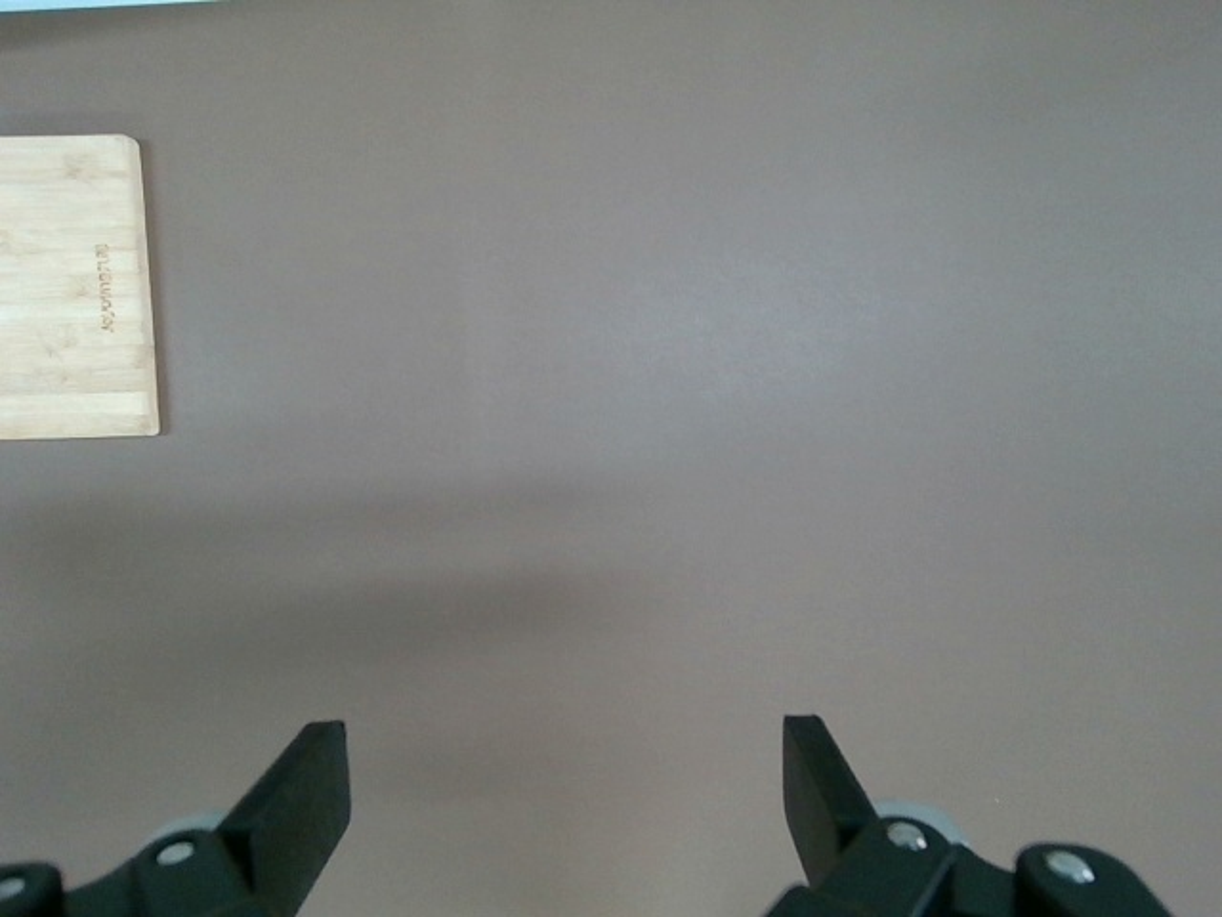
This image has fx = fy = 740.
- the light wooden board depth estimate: 59.6 centimeters.
